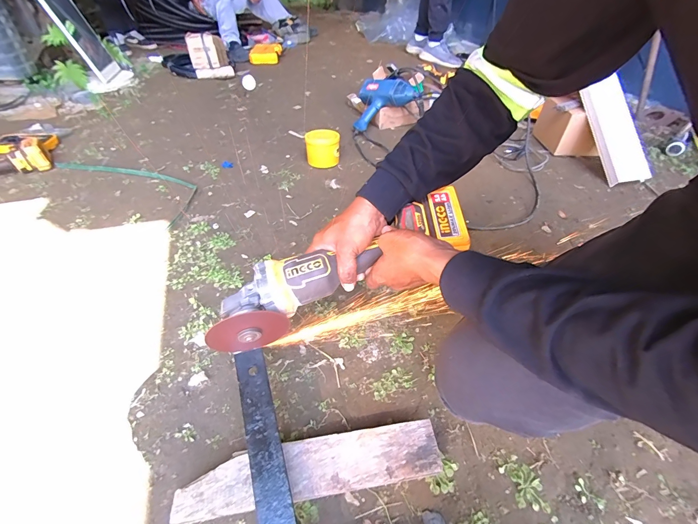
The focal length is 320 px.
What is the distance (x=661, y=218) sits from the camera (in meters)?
0.355

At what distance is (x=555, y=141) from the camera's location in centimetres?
112.7

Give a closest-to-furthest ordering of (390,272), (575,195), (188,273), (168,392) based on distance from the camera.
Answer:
1. (390,272)
2. (168,392)
3. (188,273)
4. (575,195)

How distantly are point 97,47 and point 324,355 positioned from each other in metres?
2.332

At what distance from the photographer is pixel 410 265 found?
36.0 cm

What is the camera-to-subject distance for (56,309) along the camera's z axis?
0.888 m

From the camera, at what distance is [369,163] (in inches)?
42.98

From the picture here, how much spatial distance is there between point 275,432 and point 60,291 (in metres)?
0.862

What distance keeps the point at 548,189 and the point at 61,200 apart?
142.5 cm

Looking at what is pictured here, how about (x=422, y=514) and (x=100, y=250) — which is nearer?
(x=422, y=514)

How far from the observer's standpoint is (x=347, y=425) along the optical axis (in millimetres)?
477

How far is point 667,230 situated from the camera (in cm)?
33.9

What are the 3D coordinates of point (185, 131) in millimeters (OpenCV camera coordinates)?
(-666, -533, 1301)

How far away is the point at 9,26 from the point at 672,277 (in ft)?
7.208

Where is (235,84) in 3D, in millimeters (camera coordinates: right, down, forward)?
(-618, -965, 1732)

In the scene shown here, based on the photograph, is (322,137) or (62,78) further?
(62,78)

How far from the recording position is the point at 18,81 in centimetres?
140.0

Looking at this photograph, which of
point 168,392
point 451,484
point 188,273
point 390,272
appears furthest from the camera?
point 188,273

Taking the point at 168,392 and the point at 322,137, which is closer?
the point at 168,392

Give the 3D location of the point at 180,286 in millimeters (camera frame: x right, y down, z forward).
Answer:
(-354, 52, 671)

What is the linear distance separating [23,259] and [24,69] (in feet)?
3.714

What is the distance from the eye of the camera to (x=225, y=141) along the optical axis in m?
1.223

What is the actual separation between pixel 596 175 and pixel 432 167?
0.979m
